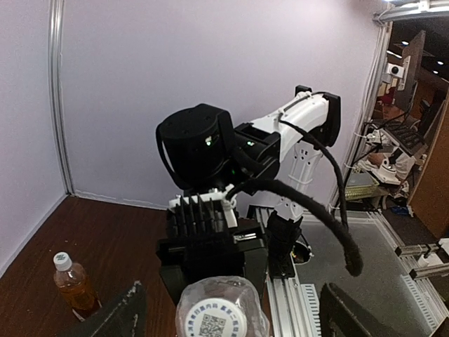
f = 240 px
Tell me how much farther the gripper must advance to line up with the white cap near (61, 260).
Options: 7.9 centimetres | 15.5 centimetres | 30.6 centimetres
15.5 centimetres
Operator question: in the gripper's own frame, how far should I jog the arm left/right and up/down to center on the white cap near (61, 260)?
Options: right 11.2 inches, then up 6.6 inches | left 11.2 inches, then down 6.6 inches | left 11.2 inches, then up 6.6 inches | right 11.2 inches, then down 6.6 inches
left 11.2 inches, then down 6.6 inches
